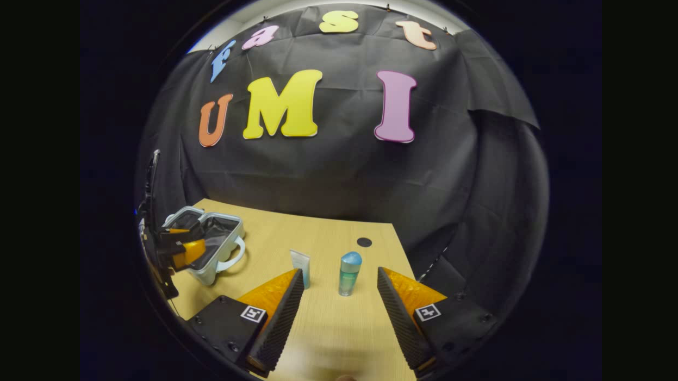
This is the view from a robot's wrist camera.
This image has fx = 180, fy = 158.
In the real scene, pixel 242,103 and the teal bottle at 348,273 are separated by 881mm, point to point.
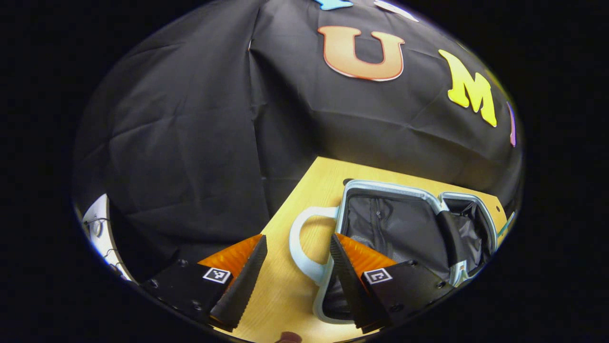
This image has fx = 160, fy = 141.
In the real scene, the small pale-blue suitcase at 394,190 and pixel 192,82 are separated by 662mm, point to point.
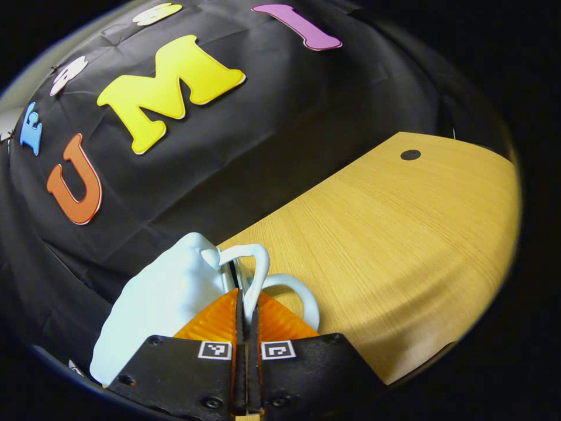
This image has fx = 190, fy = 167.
In the real scene, pixel 187,211 and the light wooden tabletop at 390,234 are separated by 444mm, point to point.
